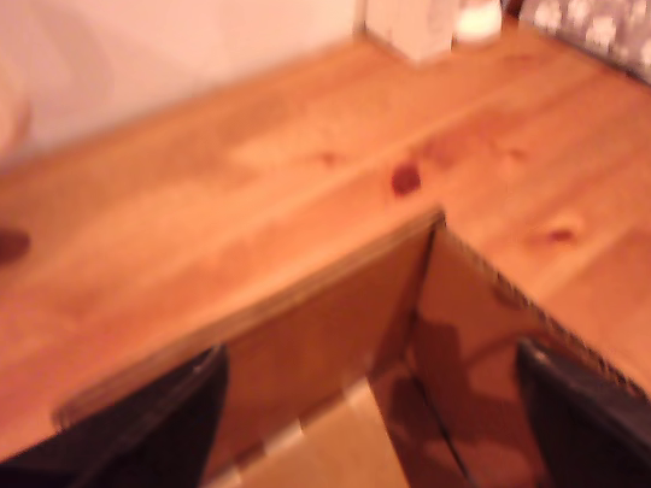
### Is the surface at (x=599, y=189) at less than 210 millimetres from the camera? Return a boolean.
False

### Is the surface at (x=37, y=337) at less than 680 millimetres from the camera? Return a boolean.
True

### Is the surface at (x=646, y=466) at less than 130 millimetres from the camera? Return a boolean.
True

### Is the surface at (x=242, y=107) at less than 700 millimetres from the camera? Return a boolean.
True

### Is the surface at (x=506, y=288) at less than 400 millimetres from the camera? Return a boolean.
True

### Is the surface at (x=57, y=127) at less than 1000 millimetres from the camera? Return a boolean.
True

